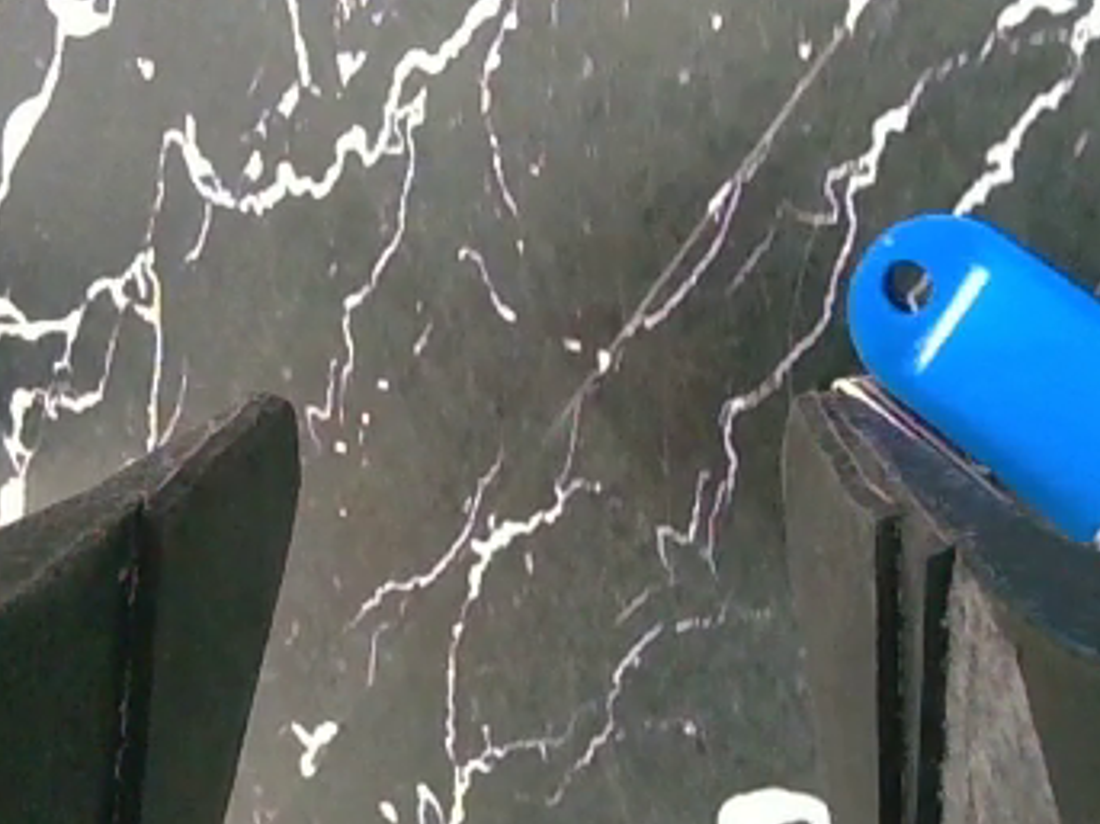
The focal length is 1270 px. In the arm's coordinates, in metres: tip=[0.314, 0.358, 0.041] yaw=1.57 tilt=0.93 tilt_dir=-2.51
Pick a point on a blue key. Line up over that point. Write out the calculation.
Blue key: pixel (1095, 421)
Going straight down, the gripper lands at: (653, 373)
Offset right in the picture ≈ 0.059 m
Offset up in the picture ≈ 0.007 m (measured parallel to the ground, though from here the point appears below the landing spot)
Picture right, in the arm's axes = (cos(yaw), sin(yaw)) = (cos(1.57), sin(1.57)) = (0.001, 1.000)
Picture up, in the arm's axes = (-sin(yaw), cos(yaw)) = (-1.000, 0.001)
Move = offset right × picture right + offset up × picture up = 0.059 × (0.001, 1.000) + 0.007 × (-1.000, 0.001) = (-0.007, 0.059) m
Target = tip + move = (0.314, 0.358) + (-0.007, 0.059) = (0.307, 0.417) m
Length of the move = √((-0.007)² + 0.059²) = 0.059 m
Lined up already (within 0.02 m)? 0.059 ≥ 0.02, so no
